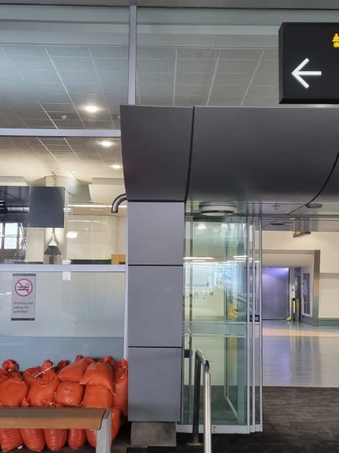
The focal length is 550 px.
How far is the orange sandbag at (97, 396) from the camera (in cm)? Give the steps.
Opposite edges: (83, 397), (113, 397)
Real size ≈ 29.5 cm
Size in pixels = 113 − 83 = 30 px
Distance = focal length × real size ÷ size in pixels = 550 × 29.5 ÷ 30 = 540.8 cm
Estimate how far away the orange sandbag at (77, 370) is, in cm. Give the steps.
Opposite edges: (61, 381), (91, 358)
Real size ≈ 38.2 cm
Size in pixels = √((91 − 61)² + (381 − 358)²) = 38 px
Distance = focal length × real size ÷ size in pixels = 550 × 38.2 ÷ 38 = 552.9 cm
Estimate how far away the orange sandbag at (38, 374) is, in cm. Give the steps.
Opposite edges: (24, 381), (51, 360)
Real size ≈ 35.5 cm
Size in pixels = √((51 − 24)² + (381 − 360)²) = 34 px
Distance = focal length × real size ÷ size in pixels = 550 × 35.5 ÷ 34 = 574.3 cm
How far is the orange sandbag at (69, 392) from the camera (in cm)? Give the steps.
Opposite edges: (55, 393), (83, 393)
Real size ≈ 26.7 cm
Size in pixels = 83 − 55 = 28 px
Distance = focal length × real size ÷ size in pixels = 550 × 26.7 ÷ 28 = 524.5 cm
